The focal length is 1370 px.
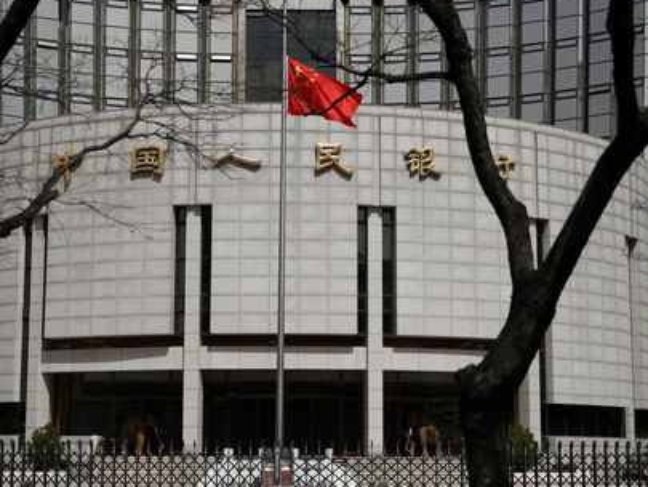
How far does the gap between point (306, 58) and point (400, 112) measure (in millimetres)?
11417

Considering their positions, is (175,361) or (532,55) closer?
(175,361)

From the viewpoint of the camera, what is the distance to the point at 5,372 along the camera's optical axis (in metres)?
50.7

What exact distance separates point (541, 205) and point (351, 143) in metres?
7.74

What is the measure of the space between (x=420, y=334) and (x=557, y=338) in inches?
228

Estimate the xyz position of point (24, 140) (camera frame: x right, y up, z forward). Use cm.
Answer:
(-1123, 387, 5106)

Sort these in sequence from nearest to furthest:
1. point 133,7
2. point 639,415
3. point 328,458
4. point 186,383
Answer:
1. point 328,458
2. point 186,383
3. point 639,415
4. point 133,7

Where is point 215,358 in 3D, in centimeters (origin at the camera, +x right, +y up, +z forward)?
(-387, -407, 4872)

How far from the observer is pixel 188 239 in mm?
49125

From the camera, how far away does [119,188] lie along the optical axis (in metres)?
49.5

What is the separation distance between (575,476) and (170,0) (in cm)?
1987

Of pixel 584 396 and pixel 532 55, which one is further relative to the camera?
pixel 532 55

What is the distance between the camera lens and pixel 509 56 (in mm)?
76776

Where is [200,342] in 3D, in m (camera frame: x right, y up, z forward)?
(-4.39, -3.50, 48.73)

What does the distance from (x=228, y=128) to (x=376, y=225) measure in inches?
251

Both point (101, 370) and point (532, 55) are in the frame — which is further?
point (532, 55)

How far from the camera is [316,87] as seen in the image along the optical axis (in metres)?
34.2

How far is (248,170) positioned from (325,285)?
4944 mm

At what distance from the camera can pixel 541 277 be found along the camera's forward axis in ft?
41.2

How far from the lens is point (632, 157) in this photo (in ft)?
41.3

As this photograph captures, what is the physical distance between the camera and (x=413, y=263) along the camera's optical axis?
163 feet

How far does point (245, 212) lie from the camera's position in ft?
160

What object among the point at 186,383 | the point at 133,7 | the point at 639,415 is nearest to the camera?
the point at 186,383
